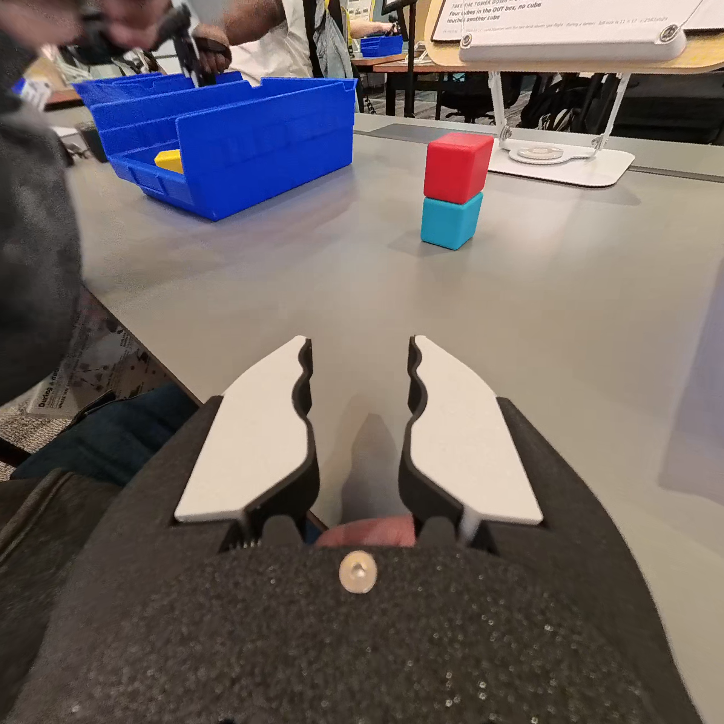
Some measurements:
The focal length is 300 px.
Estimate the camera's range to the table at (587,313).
22 centimeters
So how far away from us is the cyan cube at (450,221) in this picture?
28 centimeters
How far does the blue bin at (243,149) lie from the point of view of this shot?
35 centimeters
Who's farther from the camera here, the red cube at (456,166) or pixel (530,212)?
pixel (530,212)
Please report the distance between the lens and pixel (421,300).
24 centimeters
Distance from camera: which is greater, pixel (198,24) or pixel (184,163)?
pixel (198,24)
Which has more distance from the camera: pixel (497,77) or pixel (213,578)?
pixel (497,77)
